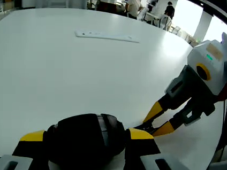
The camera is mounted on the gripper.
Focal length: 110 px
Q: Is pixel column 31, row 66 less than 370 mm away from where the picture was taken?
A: Yep.
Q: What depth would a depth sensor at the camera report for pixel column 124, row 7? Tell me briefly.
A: The camera is 3093 mm from pixel column 124, row 7.
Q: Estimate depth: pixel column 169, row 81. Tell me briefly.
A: It's about 349 mm away.
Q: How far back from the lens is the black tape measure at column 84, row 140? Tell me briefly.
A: Close to 86 mm.
